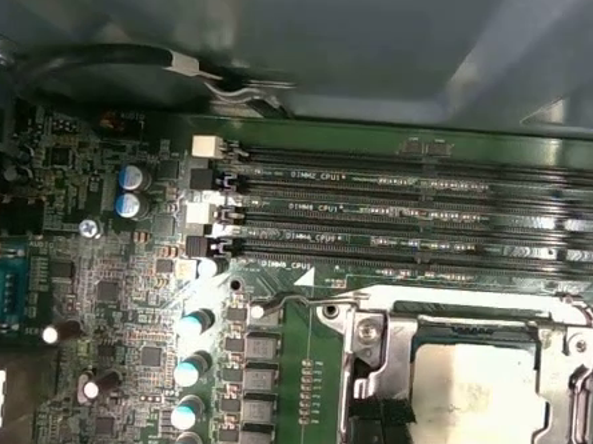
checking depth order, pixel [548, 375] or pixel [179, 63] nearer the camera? pixel [179, 63]
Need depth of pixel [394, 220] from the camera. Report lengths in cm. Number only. 17.4
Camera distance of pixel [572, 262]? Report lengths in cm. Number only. 16.8
